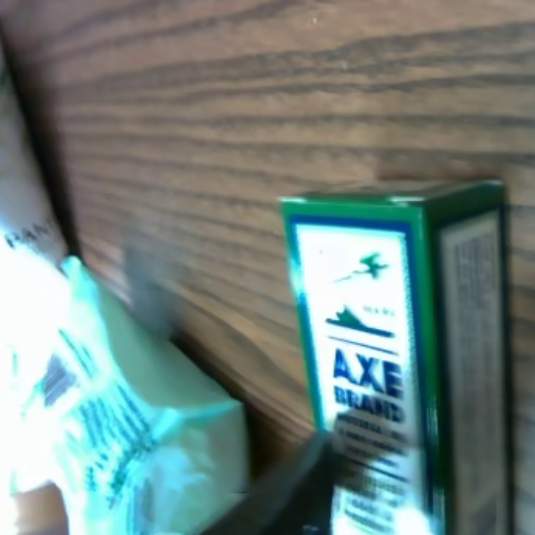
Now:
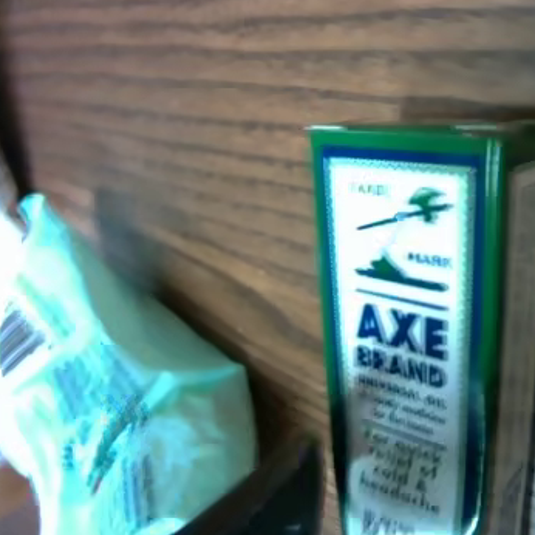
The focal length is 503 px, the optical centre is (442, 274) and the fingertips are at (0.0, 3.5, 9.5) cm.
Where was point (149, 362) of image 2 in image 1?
[156, 400]
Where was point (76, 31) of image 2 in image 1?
[105, 122]
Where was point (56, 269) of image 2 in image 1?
[87, 321]
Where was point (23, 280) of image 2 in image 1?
[62, 331]
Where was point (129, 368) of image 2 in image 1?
[138, 406]
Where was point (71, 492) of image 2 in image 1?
[93, 509]
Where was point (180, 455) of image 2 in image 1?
[175, 481]
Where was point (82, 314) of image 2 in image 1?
[105, 359]
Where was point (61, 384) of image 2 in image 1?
[85, 418]
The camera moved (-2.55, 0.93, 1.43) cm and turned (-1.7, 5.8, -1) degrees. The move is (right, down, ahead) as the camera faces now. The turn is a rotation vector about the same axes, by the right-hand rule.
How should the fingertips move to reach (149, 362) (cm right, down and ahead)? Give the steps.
In image 1: (156, 400)
Lens distortion: small
With the camera's turn undone = (156, 400) rotated by (1.7, -5.8, 1) degrees = (84, 386)
Shift in x = 84 − 149 = -65 px
Pixels from centre = 84 − 442 = -358 px
Depth = (focal length × move right − pixels from centre × move ahead) ÷ shift = (503 × (-2.55) − (-358) × 1.43) ÷ (-65) = (-1282.65 − (-511.94)) ÷ (-65) = -770.71 ÷ (-65) = 11.9 cm
Right of the camera = (x − centre x) × depth ÷ focal length = (149 − 442) × 11.9 ÷ 503 = -6.9 cm
Down from the camera = (y − centre y) × depth ÷ focal length = (362 − 274) × 11.9 ÷ 503 = 2.1 cm
From the fingertips = (right, down, depth) − fingertips = (-6.9, 2.1, 11.9) − (0.0, 3.5, 9.5) = (-6.9, -1.4, 2.4) cm
Between the fingers? no
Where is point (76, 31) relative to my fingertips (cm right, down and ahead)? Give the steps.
In image 1: (105, 122)
Lens distortion: small
With the camera's turn undone = (105, 122) rotated by (1.7, -5.8, 1) degrees = (25, 86)
Shift in y = 86 − 31 = 55 px
Pixels from centre = 86 − 274 = -188 px
Depth = (focal length × move down − pixels from centre × move ahead) ÷ shift = (503 × 0.93 − (-188) × 1.43) ÷ 55 = (467.79 − (-268.84)) ÷ 55 = 736.63 ÷ 55 = 13.4 cm
Right of the camera ≈ -9.9 cm
Down from the camera ≈ -6.6 cm
From the fingertips = (right, down, depth) − fingertips = (-9.9, -6.6, 13.4) − (0.0, 3.5, 9.5) = (-9.9, -10.1, 3.9) cm
Between the fingers? no
